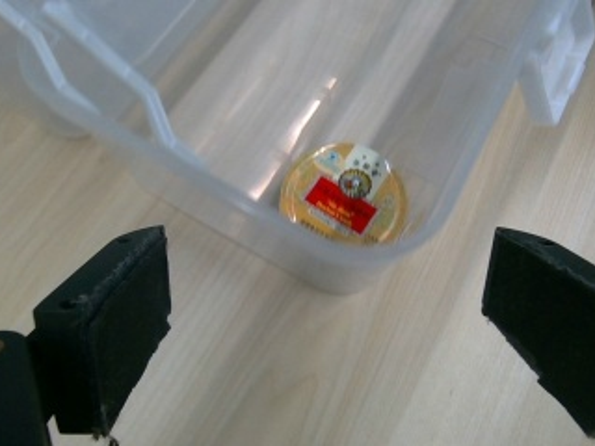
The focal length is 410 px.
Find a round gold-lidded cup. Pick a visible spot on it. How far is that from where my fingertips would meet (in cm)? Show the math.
Where the fingertips would meet: at (326, 250), depth ≈ 11.4 cm
Round gold-lidded cup: at (344, 196), depth ≈ 22.3 cm
Ahead = object depth − fingertip depth = 22.3 − 11.4 = 10.9 cm
Right of the fingertips ≈ 1.9 cm
Down from the fingertips ≈ -2.3 cm
Distance = √(ahead² + right² + down²) = √(10.9² + 1.9² + (-2.3)²) = 11.3 cm
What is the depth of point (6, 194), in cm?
25.8
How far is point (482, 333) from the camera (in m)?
0.22
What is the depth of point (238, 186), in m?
0.25
